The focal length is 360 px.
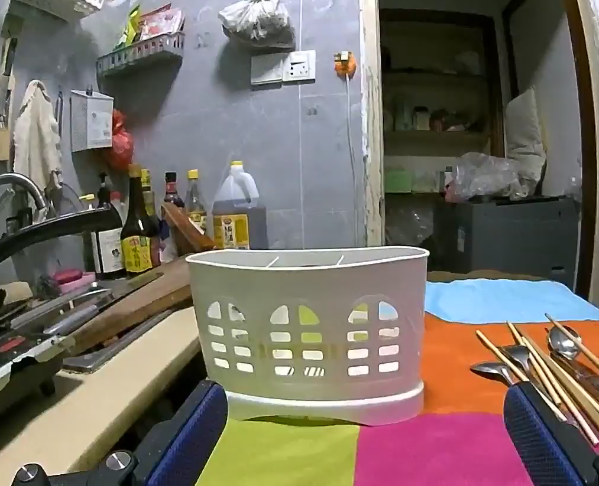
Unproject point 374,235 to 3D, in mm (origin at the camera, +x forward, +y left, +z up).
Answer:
(914, -190, 19)

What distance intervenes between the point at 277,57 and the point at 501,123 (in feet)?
5.209

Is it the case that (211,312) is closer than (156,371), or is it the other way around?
(211,312)

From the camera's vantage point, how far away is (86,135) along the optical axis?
2.587 feet

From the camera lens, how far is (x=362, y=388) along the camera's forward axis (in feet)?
0.807

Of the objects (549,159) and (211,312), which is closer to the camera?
(211,312)

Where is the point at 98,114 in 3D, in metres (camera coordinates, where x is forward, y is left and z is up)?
(0.814, 0.541, 0.348)

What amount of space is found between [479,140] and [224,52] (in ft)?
5.586

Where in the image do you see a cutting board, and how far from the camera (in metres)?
(136, 300), 0.544 metres

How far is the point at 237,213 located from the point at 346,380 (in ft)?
2.163

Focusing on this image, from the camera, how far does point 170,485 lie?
68 mm

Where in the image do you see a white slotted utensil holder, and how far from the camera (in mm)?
(309,335), 246 mm

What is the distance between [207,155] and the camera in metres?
0.949

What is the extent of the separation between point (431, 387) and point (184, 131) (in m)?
0.913

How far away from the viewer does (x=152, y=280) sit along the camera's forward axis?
642mm

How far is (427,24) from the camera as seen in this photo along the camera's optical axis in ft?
6.346

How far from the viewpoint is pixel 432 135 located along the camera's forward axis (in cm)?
205.6

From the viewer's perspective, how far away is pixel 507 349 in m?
0.312

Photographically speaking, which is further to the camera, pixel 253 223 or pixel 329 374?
pixel 253 223
